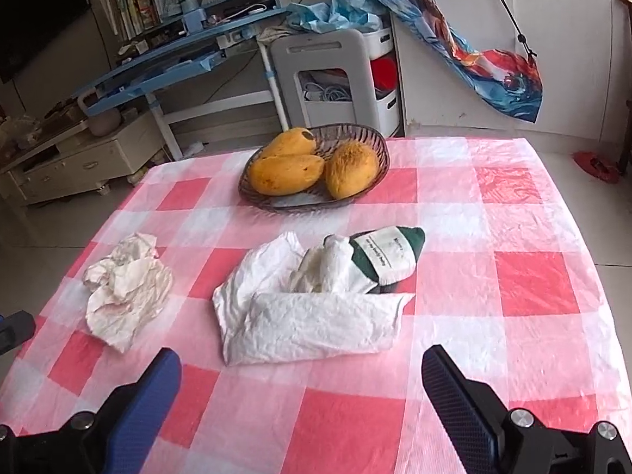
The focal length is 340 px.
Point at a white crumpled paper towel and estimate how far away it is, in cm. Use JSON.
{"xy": [300, 311], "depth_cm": 17.6}
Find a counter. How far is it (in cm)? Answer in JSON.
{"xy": [355, 442], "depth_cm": 14.7}
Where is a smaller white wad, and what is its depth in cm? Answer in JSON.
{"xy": [327, 261], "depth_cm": 18.0}
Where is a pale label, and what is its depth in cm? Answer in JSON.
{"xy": [386, 251], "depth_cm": 19.7}
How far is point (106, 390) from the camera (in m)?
0.198
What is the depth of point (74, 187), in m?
1.517
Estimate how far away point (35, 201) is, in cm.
178.1
